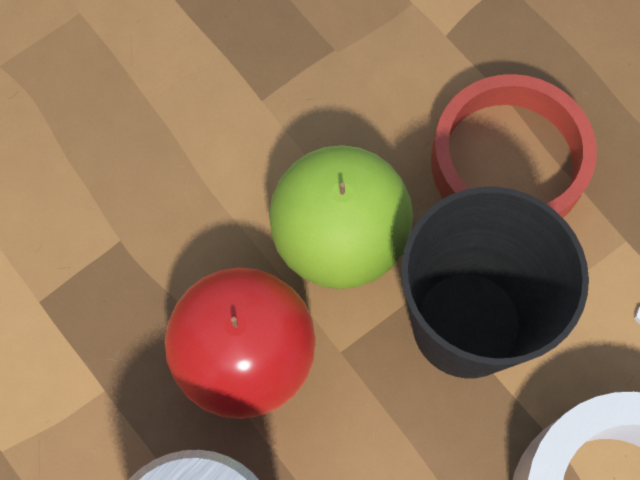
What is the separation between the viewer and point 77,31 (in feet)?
2.039

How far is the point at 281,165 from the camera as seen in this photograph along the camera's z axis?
592 millimetres

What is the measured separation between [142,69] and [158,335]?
0.167 metres

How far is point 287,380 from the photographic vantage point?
495mm

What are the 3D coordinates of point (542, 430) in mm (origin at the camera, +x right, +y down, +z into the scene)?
(119, 102, 540)

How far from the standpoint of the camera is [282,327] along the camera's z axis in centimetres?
49.1

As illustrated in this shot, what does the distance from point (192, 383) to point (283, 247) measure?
8.6 cm

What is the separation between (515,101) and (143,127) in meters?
0.222

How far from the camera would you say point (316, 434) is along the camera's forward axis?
0.539m

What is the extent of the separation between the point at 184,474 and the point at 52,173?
23.7 centimetres

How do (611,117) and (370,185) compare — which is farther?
(611,117)

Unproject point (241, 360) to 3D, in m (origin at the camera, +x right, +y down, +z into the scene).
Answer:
(-0.038, 0.058, 0.483)

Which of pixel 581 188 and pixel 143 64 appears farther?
pixel 143 64

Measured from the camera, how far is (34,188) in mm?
587

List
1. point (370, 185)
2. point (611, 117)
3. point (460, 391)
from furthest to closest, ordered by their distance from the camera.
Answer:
1. point (611, 117)
2. point (460, 391)
3. point (370, 185)

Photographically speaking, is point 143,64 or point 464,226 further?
point 143,64

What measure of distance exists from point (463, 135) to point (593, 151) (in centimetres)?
7.6

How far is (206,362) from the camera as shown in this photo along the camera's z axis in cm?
48.5

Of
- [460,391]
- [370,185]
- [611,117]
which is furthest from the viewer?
[611,117]

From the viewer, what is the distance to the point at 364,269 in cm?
51.8

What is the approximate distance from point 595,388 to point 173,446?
0.755ft

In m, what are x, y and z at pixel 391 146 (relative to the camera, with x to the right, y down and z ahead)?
(0.042, -0.055, 0.596)

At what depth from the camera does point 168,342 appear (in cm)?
50.4
